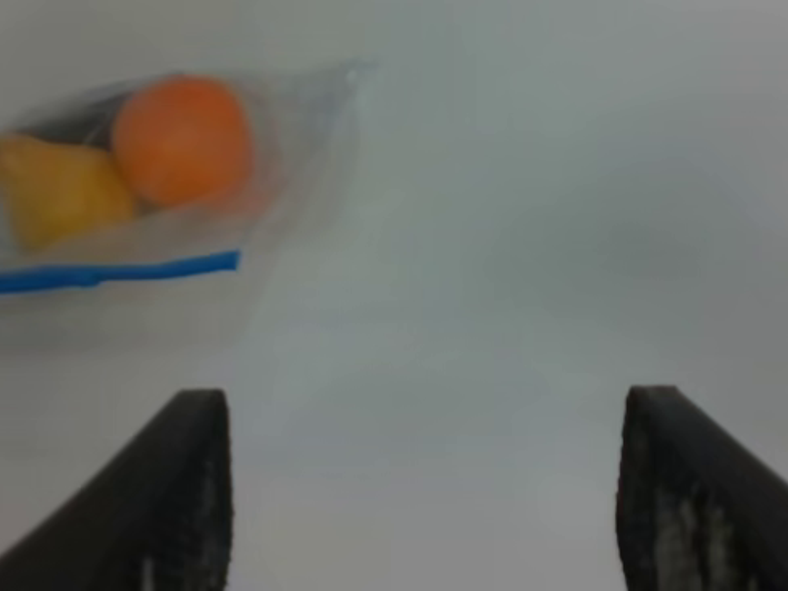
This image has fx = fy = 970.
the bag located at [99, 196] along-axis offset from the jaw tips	14.9 inches
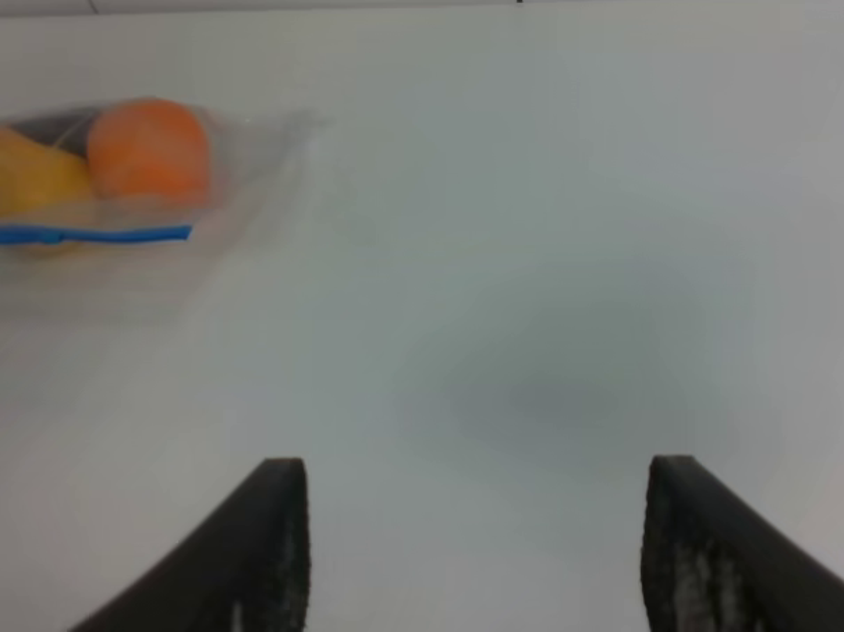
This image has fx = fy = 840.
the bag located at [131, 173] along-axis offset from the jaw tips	15.5 inches
